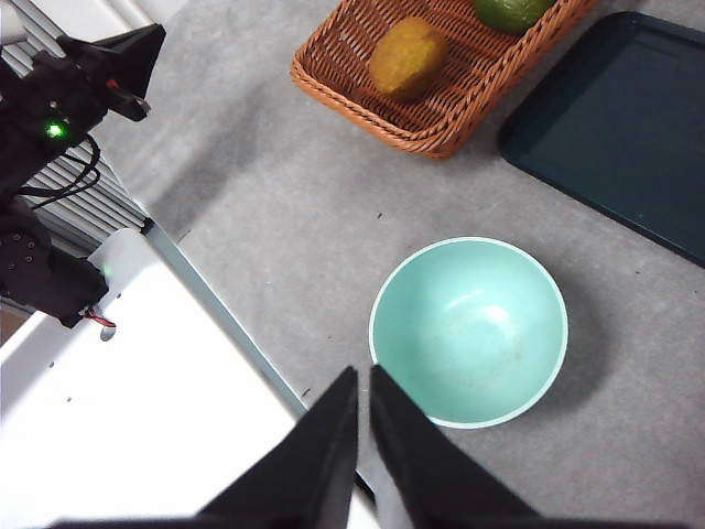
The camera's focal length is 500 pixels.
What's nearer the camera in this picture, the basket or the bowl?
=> The bowl.
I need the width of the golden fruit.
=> 6.0 cm.
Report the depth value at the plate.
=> 37.8 cm.
